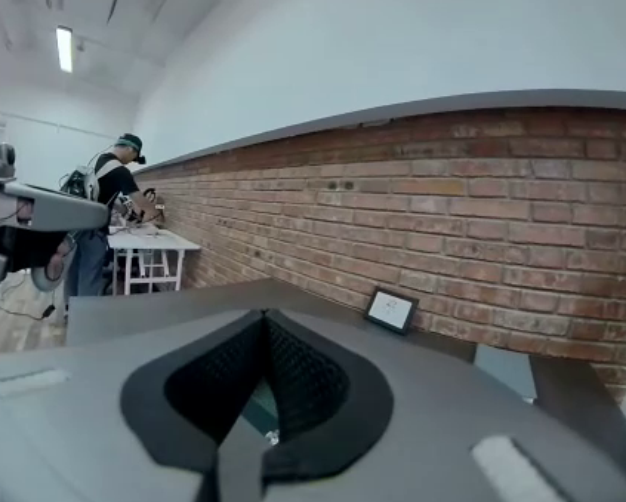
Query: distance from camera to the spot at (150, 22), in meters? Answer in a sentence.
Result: Looking through the camera, the spot at (150, 22) is about 1.22 m away.
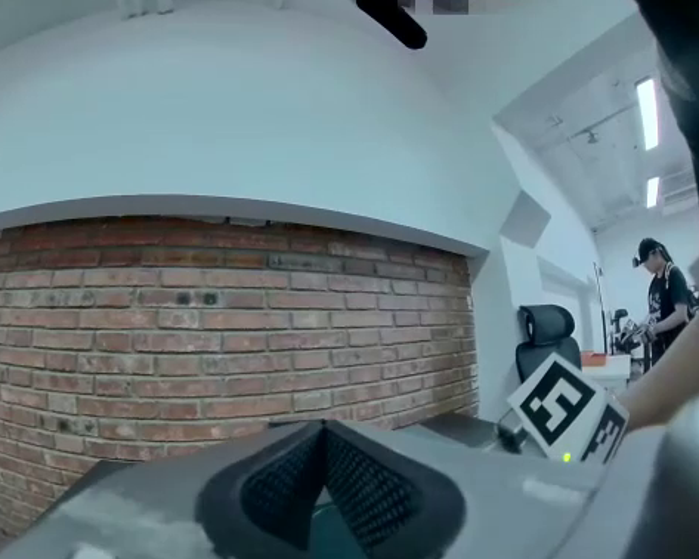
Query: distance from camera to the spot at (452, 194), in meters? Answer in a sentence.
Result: Looking through the camera, the spot at (452, 194) is about 0.87 m away.
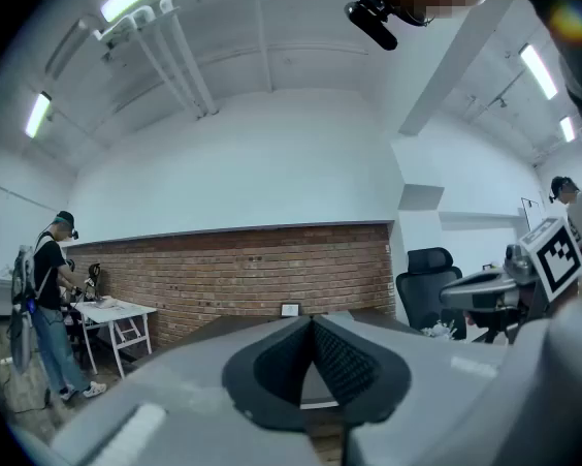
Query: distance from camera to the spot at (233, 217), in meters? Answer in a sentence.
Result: Looking through the camera, the spot at (233, 217) is about 1.12 m away.
